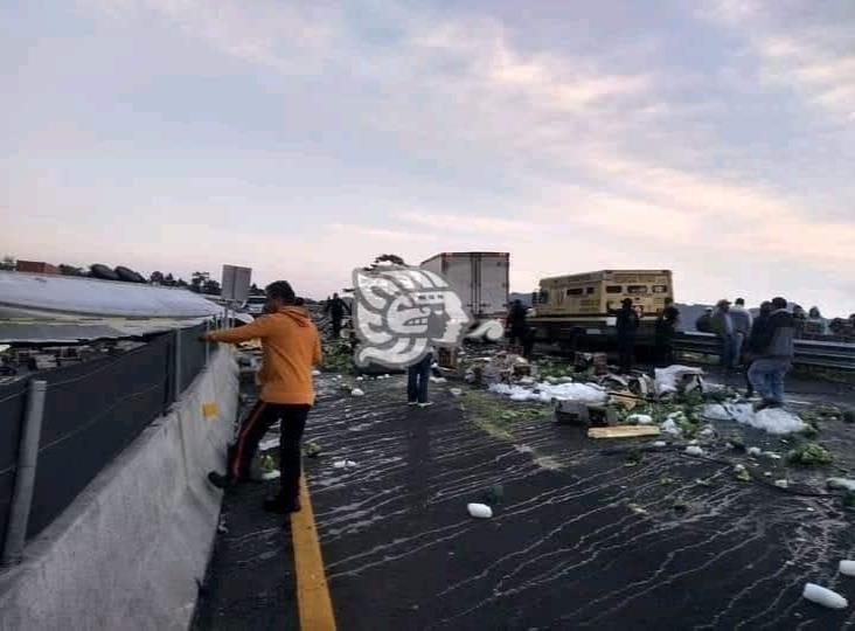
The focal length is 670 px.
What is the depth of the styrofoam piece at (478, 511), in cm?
560.2
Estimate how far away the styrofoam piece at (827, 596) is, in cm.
402.7
